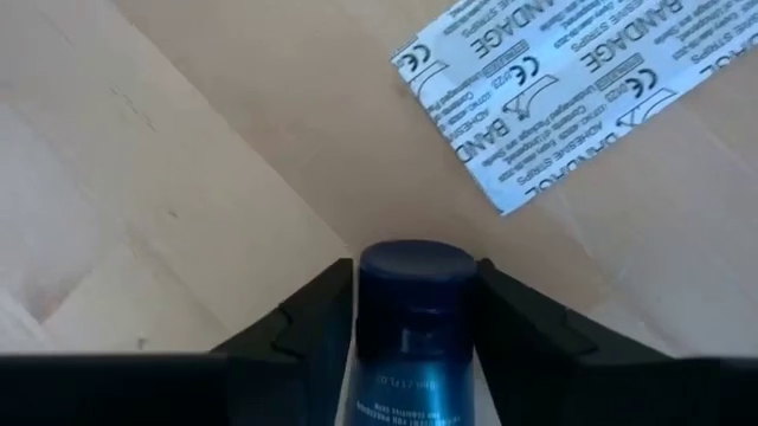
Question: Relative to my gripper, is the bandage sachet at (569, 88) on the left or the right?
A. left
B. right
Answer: B

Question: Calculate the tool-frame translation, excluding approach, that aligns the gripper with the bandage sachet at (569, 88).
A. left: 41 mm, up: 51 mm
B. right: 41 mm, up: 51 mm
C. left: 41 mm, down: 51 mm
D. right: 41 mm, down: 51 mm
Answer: B

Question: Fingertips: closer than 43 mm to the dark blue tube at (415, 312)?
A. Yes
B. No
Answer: A

